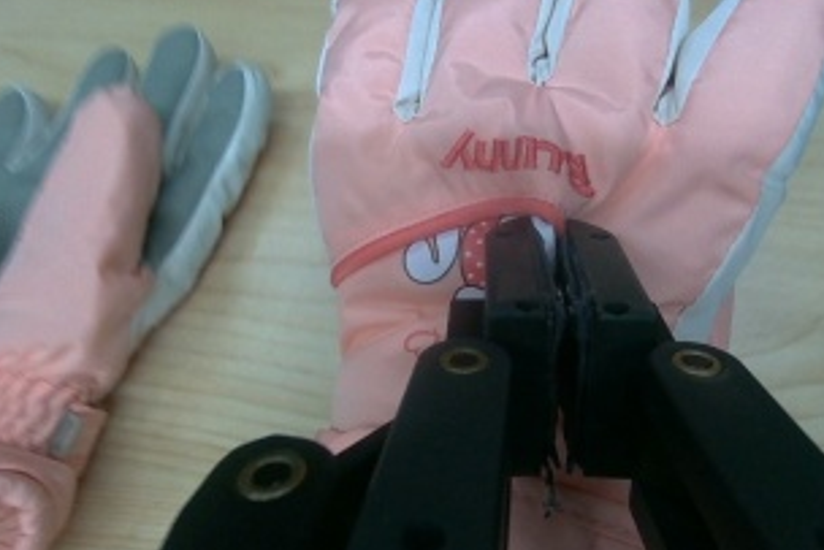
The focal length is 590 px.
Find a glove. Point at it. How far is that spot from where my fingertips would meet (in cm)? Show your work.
Where the fingertips would meet: pixel (533, 277), depth ≈ 11.2 cm
Glove: pixel (529, 96), depth ≈ 13.0 cm
Ahead = object depth − fingertip depth = 13.0 − 11.2 = 1.8 cm
Right of the fingertips ≈ 0.1 cm
Down from the fingertips ≈ -3.9 cm
Total distance = √(ahead² + right² + down²) = √(1.8² + 0.1² + (-3.9)²) = 4.3 cm
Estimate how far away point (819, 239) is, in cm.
23.2
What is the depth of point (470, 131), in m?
0.127
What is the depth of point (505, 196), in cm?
12.4
